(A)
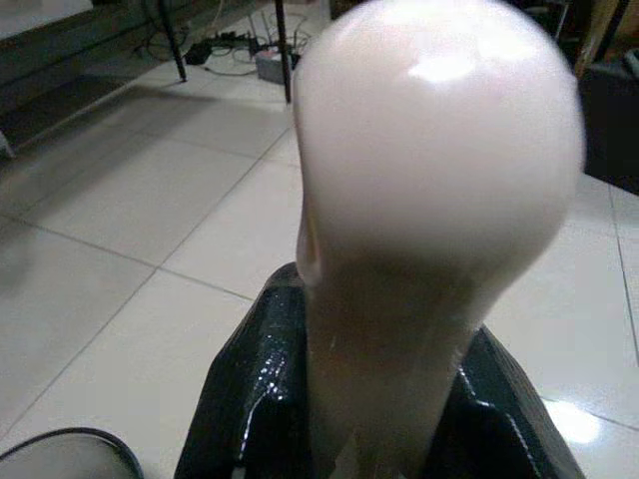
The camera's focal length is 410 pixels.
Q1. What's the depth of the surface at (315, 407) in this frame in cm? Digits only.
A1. 6.1

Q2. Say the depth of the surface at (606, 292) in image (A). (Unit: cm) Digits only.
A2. 85.2

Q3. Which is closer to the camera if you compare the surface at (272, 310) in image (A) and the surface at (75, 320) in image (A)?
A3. surface at (272, 310) in image (A)

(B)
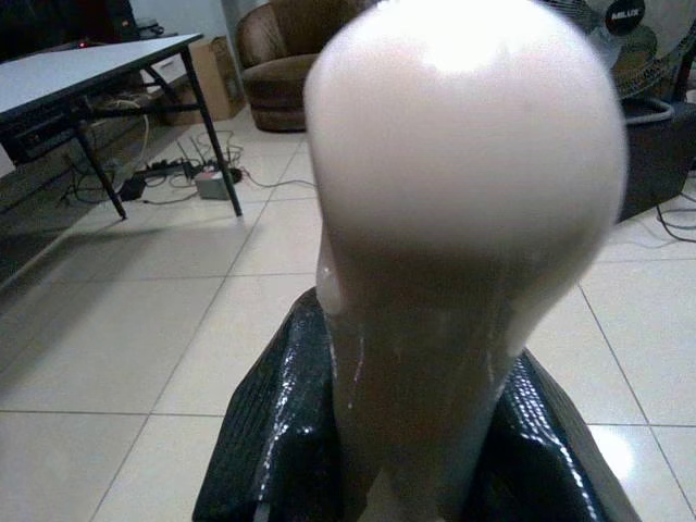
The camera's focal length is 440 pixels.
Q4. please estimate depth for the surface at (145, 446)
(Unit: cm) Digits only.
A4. 90.9

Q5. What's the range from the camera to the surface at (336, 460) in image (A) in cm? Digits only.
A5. 6.2

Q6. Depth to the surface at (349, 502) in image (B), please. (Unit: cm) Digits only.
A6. 6.5

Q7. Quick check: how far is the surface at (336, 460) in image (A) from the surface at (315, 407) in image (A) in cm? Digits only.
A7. 0.9

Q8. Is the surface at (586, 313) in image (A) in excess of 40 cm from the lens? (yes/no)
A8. yes

